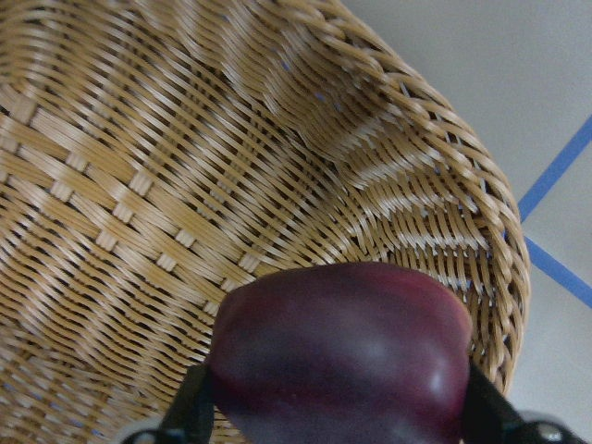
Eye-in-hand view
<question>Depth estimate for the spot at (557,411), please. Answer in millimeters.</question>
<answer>296 millimeters.</answer>
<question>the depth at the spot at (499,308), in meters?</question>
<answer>0.196 meters.</answer>
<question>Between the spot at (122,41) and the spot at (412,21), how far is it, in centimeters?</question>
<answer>14.4 centimeters.</answer>
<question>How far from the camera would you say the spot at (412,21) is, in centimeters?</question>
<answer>22.2 centimeters.</answer>
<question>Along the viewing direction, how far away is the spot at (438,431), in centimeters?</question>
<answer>12.7 centimeters.</answer>
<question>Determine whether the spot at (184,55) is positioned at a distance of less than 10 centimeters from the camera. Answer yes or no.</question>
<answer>No.</answer>
